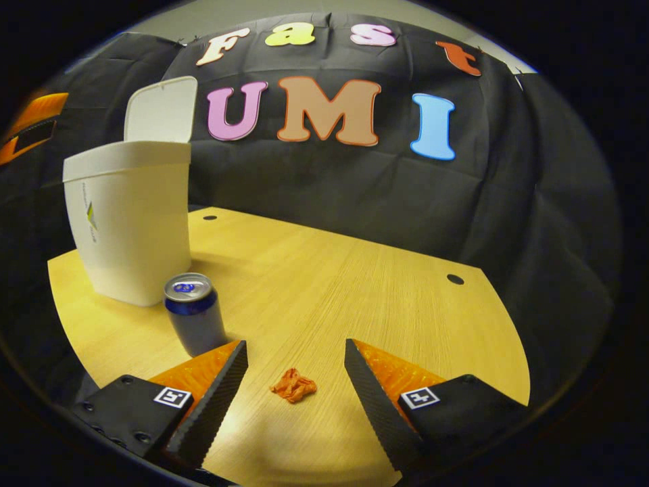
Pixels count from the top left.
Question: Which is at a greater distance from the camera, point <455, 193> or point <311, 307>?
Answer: Point <455, 193>

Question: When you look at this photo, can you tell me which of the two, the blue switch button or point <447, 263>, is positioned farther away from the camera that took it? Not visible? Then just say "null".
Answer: null

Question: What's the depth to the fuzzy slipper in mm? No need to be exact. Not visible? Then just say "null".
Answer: null

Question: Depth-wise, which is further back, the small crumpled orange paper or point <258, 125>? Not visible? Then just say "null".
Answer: Point <258, 125>

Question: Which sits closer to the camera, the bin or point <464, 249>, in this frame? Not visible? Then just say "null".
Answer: The bin

